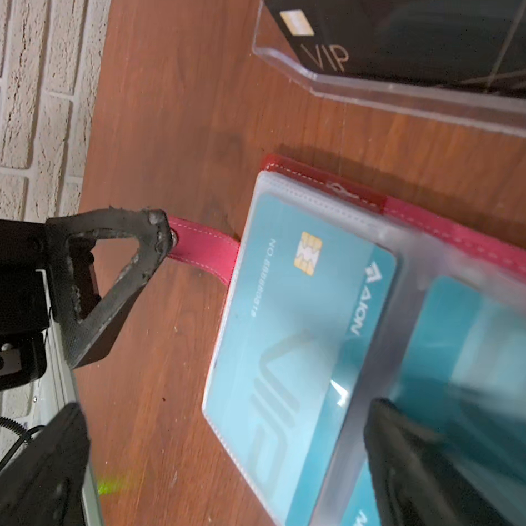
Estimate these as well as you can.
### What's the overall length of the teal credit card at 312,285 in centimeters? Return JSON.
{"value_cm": 8.5}

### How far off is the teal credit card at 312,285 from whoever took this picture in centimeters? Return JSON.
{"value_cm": 11.1}

